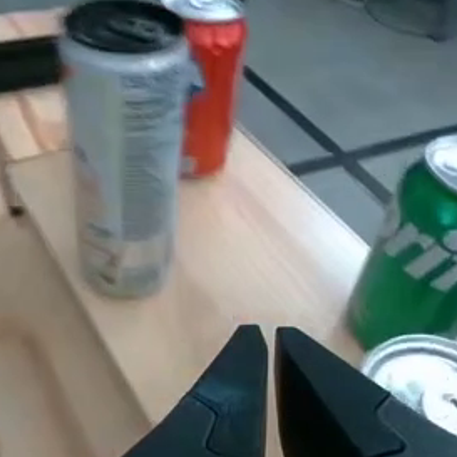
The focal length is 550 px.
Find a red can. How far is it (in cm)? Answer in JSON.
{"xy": [211, 12], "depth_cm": 34.8}
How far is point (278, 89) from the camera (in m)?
2.39
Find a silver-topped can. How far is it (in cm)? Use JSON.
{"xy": [431, 372], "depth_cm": 16.9}
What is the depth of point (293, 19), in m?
2.96
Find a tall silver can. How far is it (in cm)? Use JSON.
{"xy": [123, 46], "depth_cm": 23.1}
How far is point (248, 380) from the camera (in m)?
0.08
